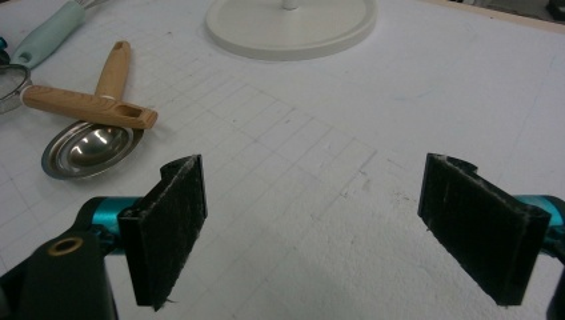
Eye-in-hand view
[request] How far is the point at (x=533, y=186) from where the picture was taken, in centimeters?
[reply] 18.4
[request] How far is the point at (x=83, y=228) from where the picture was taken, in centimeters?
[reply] 6.9
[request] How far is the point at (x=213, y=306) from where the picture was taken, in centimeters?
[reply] 15.0
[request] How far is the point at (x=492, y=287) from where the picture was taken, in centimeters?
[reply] 7.1
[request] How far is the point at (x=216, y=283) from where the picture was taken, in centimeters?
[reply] 15.7
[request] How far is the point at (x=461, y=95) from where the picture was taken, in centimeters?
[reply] 24.5
